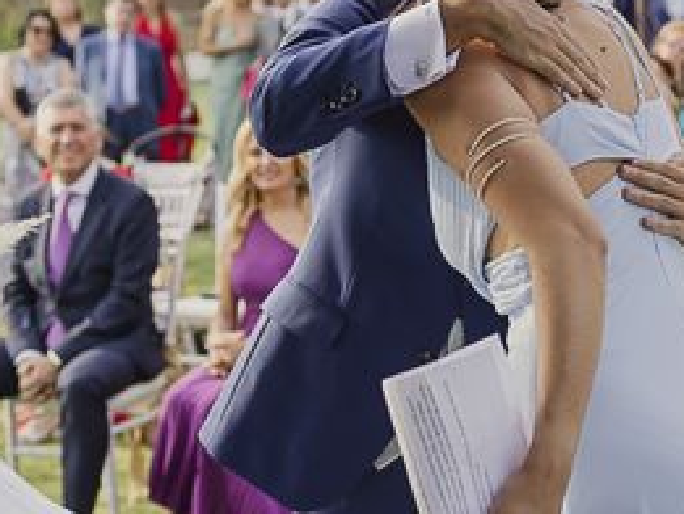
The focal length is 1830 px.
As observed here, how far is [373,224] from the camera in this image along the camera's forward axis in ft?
9.72

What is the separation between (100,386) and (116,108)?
836cm

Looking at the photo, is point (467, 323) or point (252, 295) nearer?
point (467, 323)

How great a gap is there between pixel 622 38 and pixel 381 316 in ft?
1.97

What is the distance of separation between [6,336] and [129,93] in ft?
26.3

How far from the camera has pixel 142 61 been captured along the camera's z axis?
49.0 feet

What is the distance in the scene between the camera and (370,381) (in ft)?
9.98

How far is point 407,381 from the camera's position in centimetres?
233

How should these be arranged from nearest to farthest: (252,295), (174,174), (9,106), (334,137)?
(334,137), (252,295), (174,174), (9,106)

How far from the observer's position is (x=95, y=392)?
670cm

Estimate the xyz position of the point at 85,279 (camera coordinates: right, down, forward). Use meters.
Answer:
(-0.96, 0.08, 6.88)

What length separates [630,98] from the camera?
2744 millimetres

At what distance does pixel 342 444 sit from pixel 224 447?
0.66 feet

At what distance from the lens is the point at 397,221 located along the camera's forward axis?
9.69ft

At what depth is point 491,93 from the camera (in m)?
2.56

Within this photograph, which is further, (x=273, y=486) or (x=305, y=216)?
(x=305, y=216)

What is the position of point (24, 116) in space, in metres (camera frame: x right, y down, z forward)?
(-2.31, -1.02, 13.45)

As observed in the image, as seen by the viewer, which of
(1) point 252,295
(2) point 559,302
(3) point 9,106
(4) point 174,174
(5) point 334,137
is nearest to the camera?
(2) point 559,302

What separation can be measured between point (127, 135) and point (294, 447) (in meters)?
12.0

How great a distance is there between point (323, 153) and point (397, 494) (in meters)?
0.63

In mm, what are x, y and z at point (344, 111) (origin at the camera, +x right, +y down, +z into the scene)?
(4, -219, 2764)

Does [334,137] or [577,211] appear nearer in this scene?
[577,211]

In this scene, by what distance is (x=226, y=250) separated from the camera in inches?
256
